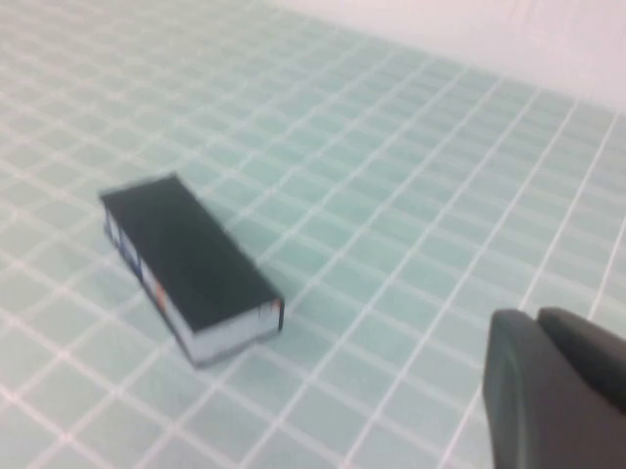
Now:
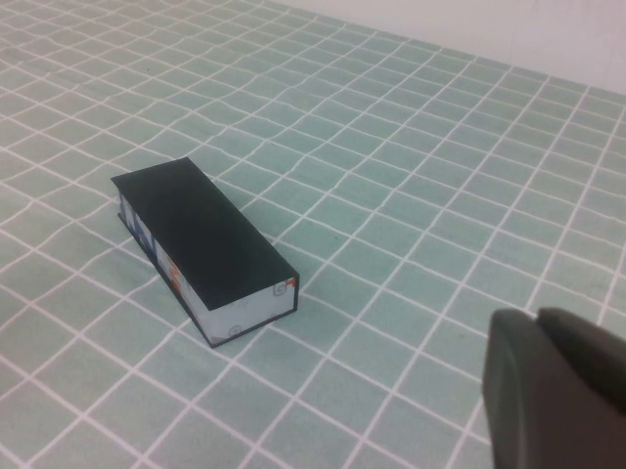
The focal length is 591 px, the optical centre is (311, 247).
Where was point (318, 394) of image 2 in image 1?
[301, 417]
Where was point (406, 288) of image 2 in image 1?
[391, 308]
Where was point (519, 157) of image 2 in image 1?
[506, 172]
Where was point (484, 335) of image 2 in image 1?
[467, 358]
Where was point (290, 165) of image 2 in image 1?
[278, 177]
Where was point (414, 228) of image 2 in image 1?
[400, 245]
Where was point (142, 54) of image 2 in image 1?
[131, 56]
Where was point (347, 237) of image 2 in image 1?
[334, 255]
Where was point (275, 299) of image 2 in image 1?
[260, 322]
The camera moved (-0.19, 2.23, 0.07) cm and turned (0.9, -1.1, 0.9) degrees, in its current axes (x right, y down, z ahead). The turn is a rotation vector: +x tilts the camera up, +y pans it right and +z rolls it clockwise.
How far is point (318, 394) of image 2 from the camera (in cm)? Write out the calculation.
Same point in image 1: (301, 417)
Lens distortion: small
Without the rotation = (301, 417) rotated by (-0.9, 1.1, -0.9) degrees = (315, 427)
Parallax in y = 427 - 394 = 33 px
Pixels from centre = 427 - 247 = 180 px
Depth = (focal length · move down - pixels from centre · move ahead) / parallax = (591 · 2.23 - 180 · 0.07) / 33 = (1317.93 - 12.6) / 33 = 1305.33 / 33 = 39.6 cm
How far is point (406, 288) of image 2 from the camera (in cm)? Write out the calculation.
Same point in image 1: (391, 308)
Lens distortion: small
Without the rotation = (391, 308) rotated by (-0.9, 1.1, -0.9) degrees = (404, 316)
Parallax in y = 316 - 288 = 28 px
Pixels from centre = 316 - 247 = 69 px
Depth = (focal length · move down - pixels from centre · move ahead) / parallax = (591 · 2.23 - 69 · 0.07) / 28 = (1317.93 - 4.83) / 28 = 1313.1 / 28 = 46.9 cm
